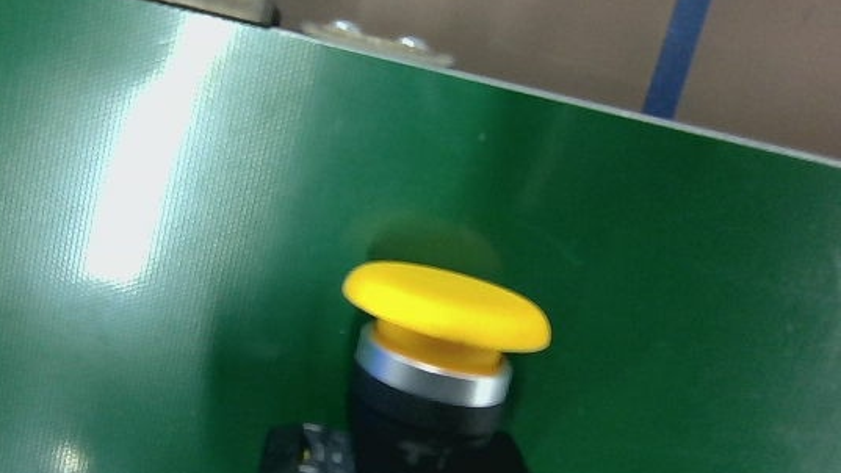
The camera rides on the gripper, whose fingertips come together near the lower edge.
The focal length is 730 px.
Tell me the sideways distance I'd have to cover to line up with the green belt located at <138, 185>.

5.6 cm left

